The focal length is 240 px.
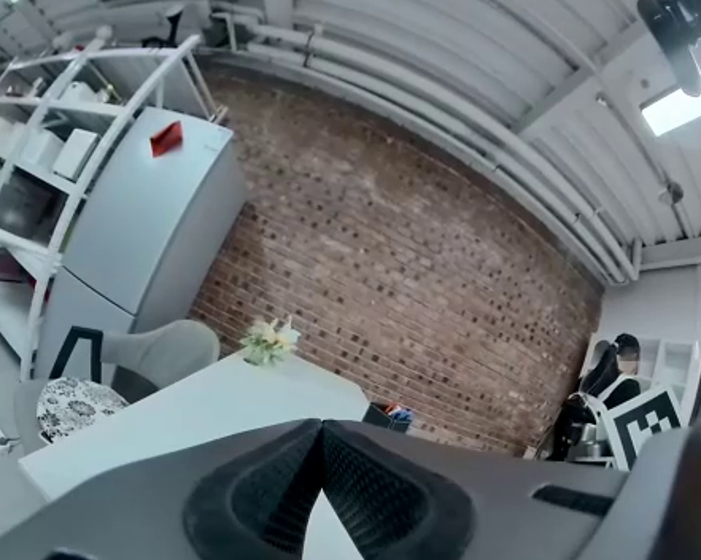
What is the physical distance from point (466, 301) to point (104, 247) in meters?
2.100

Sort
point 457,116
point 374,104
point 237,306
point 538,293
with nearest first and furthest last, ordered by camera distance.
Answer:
1. point 237,306
2. point 457,116
3. point 374,104
4. point 538,293

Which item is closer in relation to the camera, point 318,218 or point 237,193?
point 237,193

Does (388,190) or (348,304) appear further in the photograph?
(388,190)

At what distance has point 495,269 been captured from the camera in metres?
1.750

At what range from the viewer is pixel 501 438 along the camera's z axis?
161.5cm

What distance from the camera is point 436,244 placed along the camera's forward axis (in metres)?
1.664

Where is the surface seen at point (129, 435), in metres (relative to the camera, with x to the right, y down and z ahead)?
(-0.290, 0.205, 0.201)

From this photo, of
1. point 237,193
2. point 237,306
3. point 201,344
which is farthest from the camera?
point 237,306

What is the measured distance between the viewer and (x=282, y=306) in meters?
1.407

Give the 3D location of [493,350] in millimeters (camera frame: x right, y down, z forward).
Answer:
(1099, 516, 1674)

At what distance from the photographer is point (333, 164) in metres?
1.583

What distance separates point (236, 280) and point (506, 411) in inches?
89.36

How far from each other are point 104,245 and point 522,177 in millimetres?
2568

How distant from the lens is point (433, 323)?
1591mm

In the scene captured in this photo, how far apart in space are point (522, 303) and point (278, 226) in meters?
1.946

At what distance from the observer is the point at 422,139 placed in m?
1.767

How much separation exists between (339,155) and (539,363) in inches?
91.75

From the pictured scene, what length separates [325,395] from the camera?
0.844 metres

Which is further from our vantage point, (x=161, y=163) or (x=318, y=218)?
(x=318, y=218)

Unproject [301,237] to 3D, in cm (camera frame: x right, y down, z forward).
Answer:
(-30.6, -26.9, 148.0)

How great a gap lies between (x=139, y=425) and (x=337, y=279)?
130.4 cm

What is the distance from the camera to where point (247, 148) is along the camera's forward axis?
1481 millimetres
